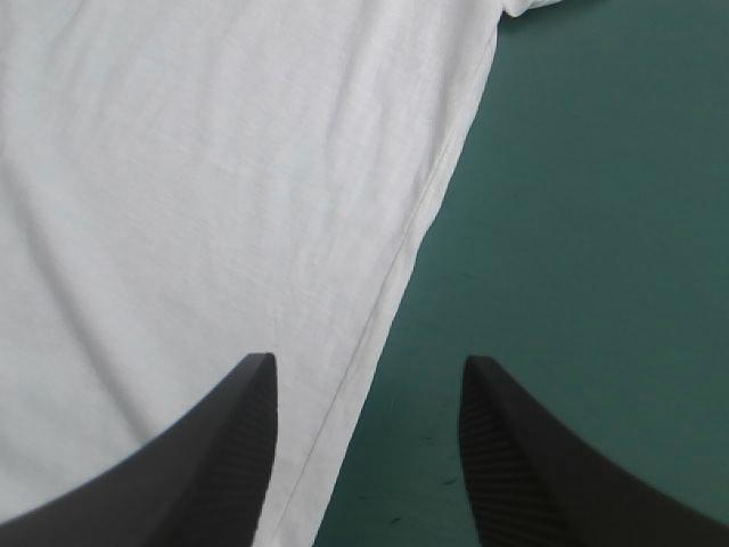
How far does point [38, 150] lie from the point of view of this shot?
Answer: ~30.8 centimeters
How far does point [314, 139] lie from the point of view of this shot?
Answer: ~31.7 centimeters
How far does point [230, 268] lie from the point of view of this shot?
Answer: ~29.4 centimeters
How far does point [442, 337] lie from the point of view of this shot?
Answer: ~29.6 centimeters
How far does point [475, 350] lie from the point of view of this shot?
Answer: ~29.5 centimeters
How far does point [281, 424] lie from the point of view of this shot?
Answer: ~28.0 centimeters
